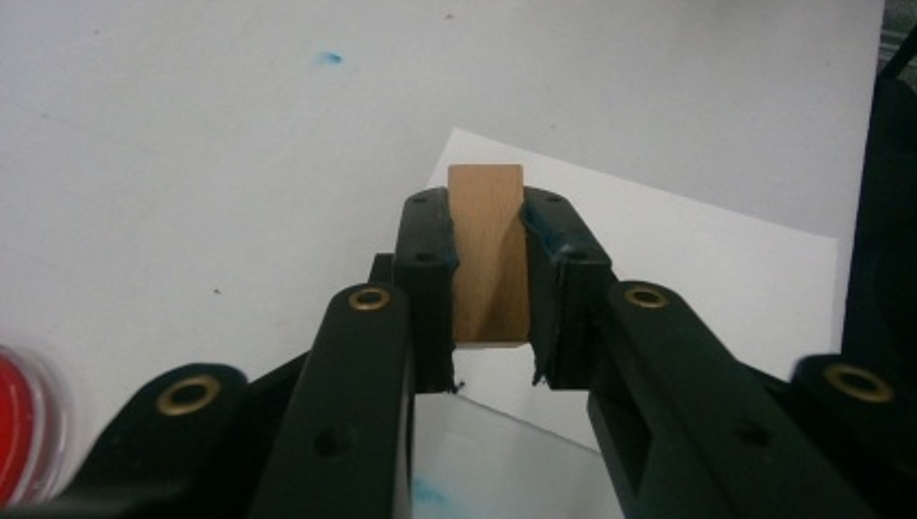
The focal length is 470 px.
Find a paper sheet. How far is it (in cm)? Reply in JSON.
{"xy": [747, 267], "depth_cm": 16.8}
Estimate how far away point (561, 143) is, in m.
0.192
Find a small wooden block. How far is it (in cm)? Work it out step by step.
Position in the image: (485, 187)
Edge pixels: (485, 164), (491, 341)
Apparent span = sqrt((491 - 485)^2 + (341 - 164)^2) = 177 px
Physical span: about 4.0 cm
Depth = focal length * physical span / apparent span = 470 * 4.0 / 177 = 10.6 cm
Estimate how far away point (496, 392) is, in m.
0.157
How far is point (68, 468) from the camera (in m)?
0.159
